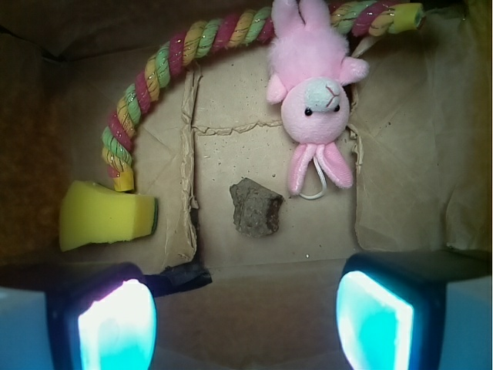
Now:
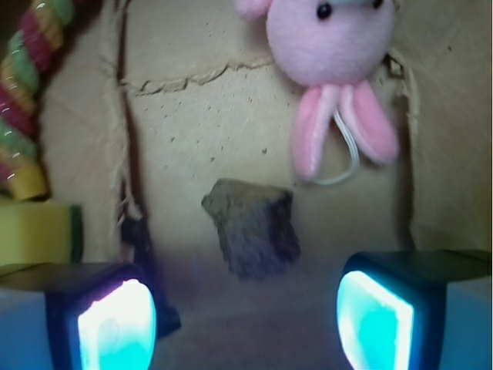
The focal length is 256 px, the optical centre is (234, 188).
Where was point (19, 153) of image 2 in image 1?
[124, 163]
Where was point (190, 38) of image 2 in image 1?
[236, 105]
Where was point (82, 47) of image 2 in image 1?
[168, 101]
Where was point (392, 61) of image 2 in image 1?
[351, 131]
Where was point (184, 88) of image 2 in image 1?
[230, 134]
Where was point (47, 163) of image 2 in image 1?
[137, 170]
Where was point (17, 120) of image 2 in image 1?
[125, 142]
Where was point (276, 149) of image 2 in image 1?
[280, 175]
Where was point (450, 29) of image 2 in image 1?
[393, 111]
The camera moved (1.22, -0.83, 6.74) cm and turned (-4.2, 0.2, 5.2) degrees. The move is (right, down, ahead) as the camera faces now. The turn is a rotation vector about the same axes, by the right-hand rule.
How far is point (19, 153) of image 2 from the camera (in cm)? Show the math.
Match in image 1: (124, 163)
Lens distortion: too large to triangulate
Estimated depth ≈ 9.5 cm
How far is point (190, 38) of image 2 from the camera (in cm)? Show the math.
Match in image 1: (236, 105)
Lens distortion: small
Without the rotation = (236, 105) rotated by (4.2, -0.2, -5.2) degrees = (227, 84)
Shift in y = 84 − 38 = 46 px
Pixels from centre = 84 − 188 = -104 px
Depth = (focal length × move down − pixels from centre × move ahead) / shift = (256 × (-0.83) − (-104) × 6.74) / 46 = (-212.48 − (-700.96)) / 46 = 488.48 / 46 = 10.6 cm
